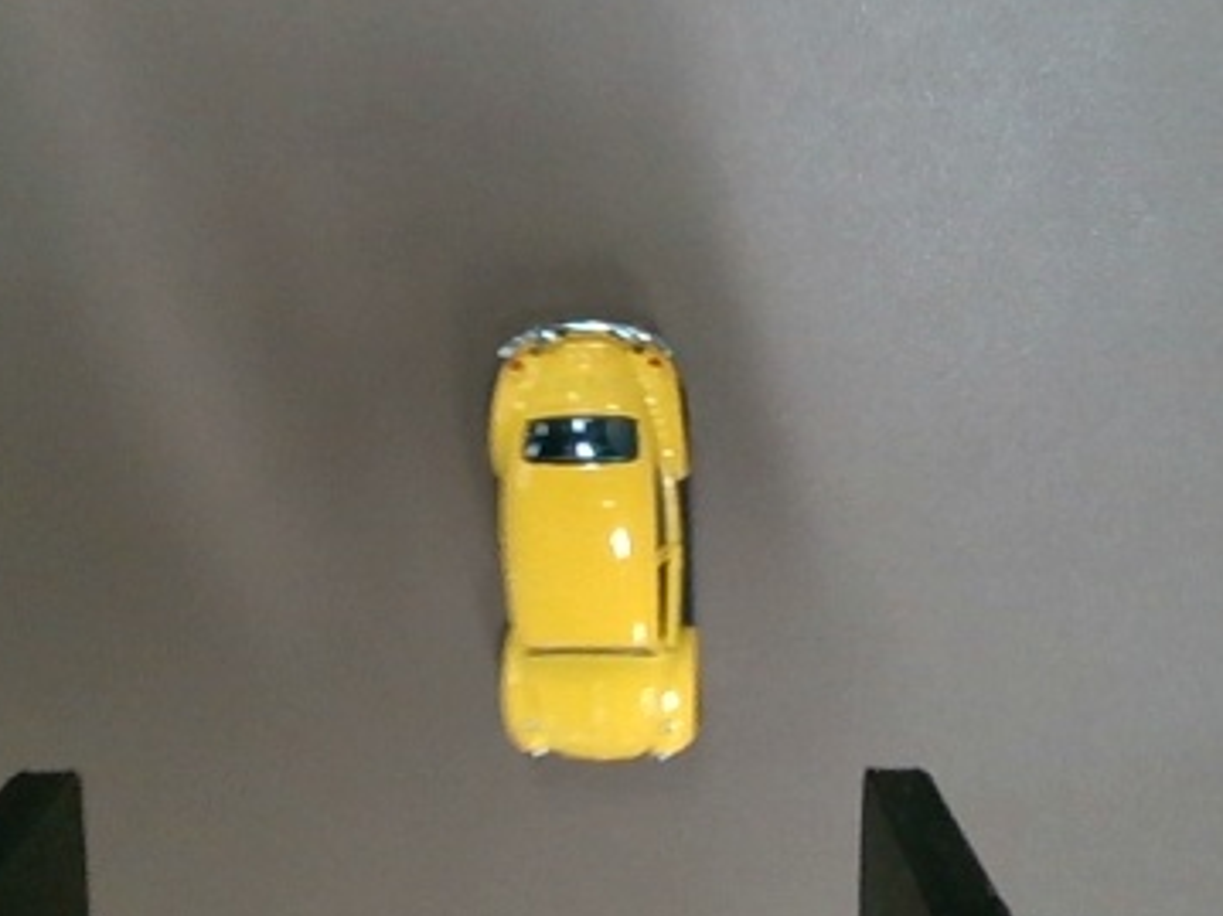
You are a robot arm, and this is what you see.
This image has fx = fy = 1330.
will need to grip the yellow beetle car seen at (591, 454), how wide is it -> 4.2 centimetres
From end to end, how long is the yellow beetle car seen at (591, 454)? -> 10.4 centimetres
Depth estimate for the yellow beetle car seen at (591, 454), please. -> 29.3 centimetres
